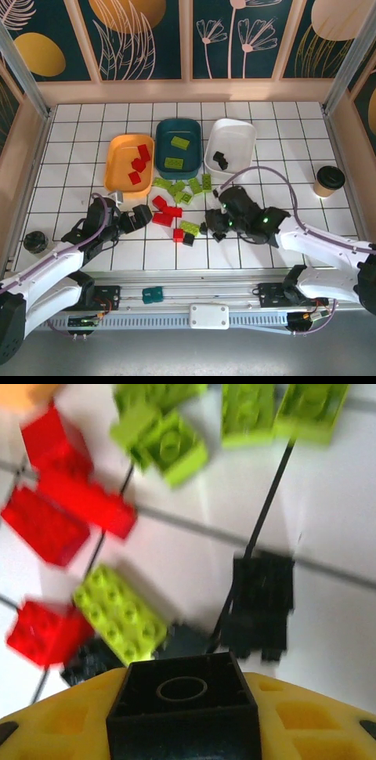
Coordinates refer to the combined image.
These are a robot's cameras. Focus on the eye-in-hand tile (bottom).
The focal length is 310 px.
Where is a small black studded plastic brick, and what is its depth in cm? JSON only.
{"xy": [182, 697], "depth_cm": 7.6}
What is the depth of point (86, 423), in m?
0.241
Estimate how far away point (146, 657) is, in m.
0.175
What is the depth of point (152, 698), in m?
0.078
